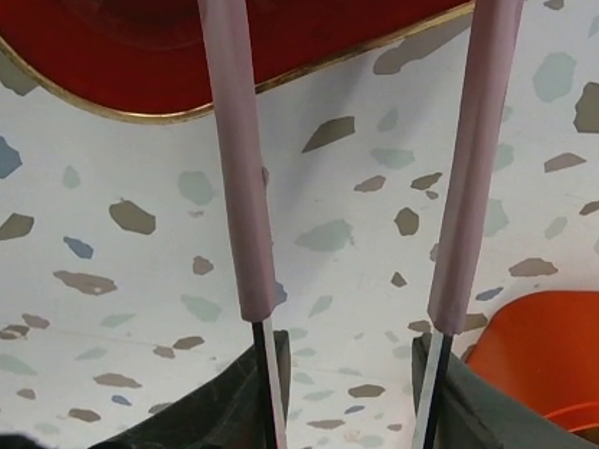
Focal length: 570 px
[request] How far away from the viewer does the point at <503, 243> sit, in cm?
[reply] 20.6
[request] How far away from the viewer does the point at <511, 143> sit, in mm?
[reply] 172
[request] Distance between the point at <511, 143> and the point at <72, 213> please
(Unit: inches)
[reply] 5.5
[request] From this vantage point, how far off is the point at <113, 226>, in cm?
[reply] 19.1
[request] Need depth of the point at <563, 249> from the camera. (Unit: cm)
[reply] 21.0
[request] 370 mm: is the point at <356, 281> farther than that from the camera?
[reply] no
